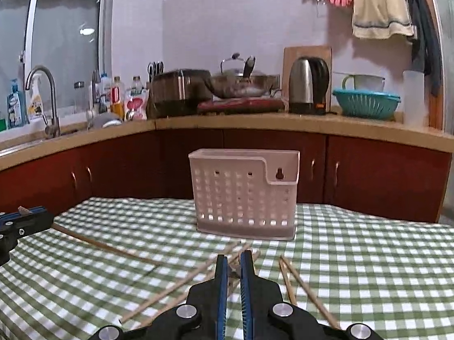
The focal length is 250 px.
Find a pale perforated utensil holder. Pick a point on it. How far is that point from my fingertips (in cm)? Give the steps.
Where the fingertips would meet: pixel (234, 269), depth ≈ 12.9 cm
Pale perforated utensil holder: pixel (243, 190), depth ≈ 40.9 cm
Ahead = object depth − fingertip depth = 40.9 − 12.9 = 28.0 cm
Right of the fingertips ≈ 1.7 cm
Down from the fingertips ≈ -5.2 cm
Total distance = √(ahead² + right² + down²) = √(28.0² + 1.7² + (-5.2)²) = 28.5 cm
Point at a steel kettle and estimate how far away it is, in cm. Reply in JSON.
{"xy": [309, 86], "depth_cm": 81.8}
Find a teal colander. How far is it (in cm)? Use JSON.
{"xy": [366, 102], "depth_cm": 78.7}
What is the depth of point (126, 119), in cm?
119.3
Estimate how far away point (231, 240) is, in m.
0.438
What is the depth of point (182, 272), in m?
0.355
